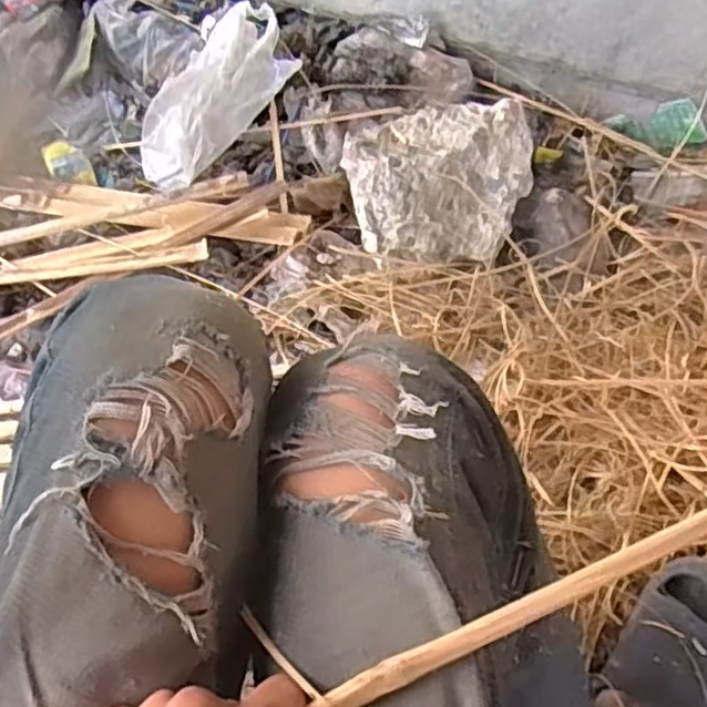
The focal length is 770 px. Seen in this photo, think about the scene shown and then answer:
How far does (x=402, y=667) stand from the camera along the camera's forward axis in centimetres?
33.2

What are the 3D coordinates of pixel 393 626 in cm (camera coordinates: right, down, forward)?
(1.8, 12.4, 34.4)

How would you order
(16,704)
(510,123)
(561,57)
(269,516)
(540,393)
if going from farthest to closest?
1. (561,57)
2. (510,123)
3. (540,393)
4. (269,516)
5. (16,704)

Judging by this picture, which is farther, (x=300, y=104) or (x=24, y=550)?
(x=300, y=104)

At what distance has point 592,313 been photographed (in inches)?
35.05

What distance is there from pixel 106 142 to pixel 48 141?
75 mm

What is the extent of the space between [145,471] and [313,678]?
0.394 feet

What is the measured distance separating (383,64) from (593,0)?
25.9 cm

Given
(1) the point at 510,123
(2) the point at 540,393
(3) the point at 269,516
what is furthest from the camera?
(1) the point at 510,123

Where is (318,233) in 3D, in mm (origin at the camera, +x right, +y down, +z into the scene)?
(-43, -147, 941)

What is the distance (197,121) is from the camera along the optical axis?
937 mm

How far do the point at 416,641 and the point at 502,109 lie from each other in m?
0.72

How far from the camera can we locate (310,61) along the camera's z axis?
1.01 metres

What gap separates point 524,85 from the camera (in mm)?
1051

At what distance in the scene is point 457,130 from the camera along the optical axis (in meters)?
0.91

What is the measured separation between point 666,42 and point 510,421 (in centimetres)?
50.7

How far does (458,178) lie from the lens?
2.969ft

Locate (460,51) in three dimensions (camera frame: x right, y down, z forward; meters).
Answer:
(0.142, -0.402, 1.042)

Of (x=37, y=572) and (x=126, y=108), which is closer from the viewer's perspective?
(x=37, y=572)

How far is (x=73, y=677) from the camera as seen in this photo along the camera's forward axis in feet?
1.06

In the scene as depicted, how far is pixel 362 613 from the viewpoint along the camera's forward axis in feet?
1.14

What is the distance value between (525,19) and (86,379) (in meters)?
0.83

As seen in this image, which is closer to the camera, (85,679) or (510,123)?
(85,679)
